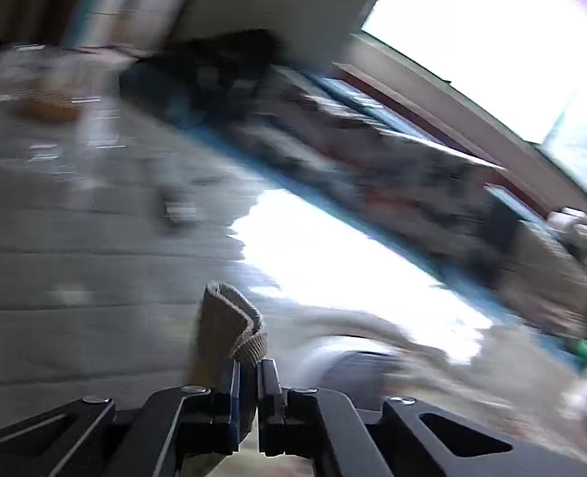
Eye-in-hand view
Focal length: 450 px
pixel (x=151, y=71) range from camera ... 129cm.
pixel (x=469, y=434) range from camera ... 8cm.
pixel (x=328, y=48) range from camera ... 196cm.
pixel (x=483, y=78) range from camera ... 256cm.
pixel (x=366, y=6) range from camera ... 186cm.
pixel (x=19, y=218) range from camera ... 29cm.
